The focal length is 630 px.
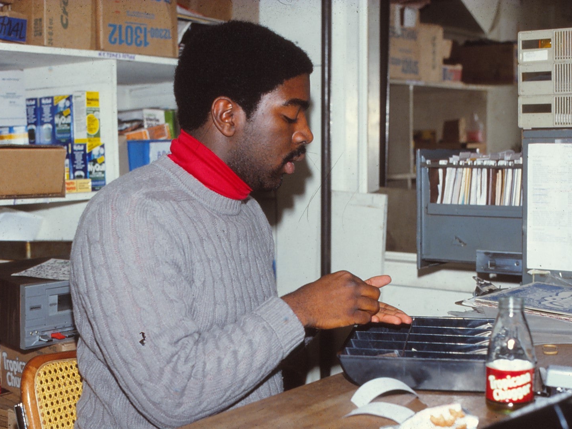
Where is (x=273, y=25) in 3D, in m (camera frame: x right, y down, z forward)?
(-0.05, -0.79, 2.62)

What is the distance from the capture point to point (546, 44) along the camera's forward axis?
5.74 ft

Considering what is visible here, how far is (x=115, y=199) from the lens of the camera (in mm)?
1177

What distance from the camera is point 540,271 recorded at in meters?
1.77

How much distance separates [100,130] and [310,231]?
0.94 m

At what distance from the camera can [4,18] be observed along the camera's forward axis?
1.88m

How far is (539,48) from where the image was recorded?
1.76 m

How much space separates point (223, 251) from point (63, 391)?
0.46m

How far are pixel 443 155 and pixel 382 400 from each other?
114 centimetres

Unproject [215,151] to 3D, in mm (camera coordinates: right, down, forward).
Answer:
(-152, -137, 1369)

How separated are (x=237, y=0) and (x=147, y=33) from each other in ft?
1.76

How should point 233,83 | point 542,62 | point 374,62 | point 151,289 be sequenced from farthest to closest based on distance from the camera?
point 374,62 → point 542,62 → point 233,83 → point 151,289

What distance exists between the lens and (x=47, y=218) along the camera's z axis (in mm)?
2353

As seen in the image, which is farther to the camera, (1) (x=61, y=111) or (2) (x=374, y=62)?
(2) (x=374, y=62)

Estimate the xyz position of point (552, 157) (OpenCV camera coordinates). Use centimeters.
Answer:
(73, -16, 175)

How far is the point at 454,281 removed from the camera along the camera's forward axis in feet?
7.63

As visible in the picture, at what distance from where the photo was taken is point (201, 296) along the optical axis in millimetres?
1241

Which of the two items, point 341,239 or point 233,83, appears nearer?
point 233,83

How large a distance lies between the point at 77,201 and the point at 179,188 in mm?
1118

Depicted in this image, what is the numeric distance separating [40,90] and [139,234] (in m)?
1.38

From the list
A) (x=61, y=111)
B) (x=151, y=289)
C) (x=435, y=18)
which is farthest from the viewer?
(x=435, y=18)

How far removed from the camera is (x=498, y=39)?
4.88 meters

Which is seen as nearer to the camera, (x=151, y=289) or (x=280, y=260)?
(x=151, y=289)
